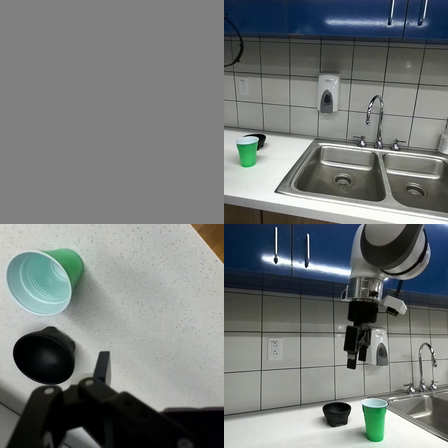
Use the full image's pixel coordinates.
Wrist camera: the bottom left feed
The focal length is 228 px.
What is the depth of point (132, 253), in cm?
38.6
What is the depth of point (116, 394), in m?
0.102
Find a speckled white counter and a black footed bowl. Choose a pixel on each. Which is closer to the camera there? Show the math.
Speckled white counter: pixel (164, 317), depth ~ 43.5 cm
Black footed bowl: pixel (45, 355), depth ~ 48.4 cm
Compare the depths: 43.5 < 48.4
Closer: speckled white counter
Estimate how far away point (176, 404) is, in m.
0.542
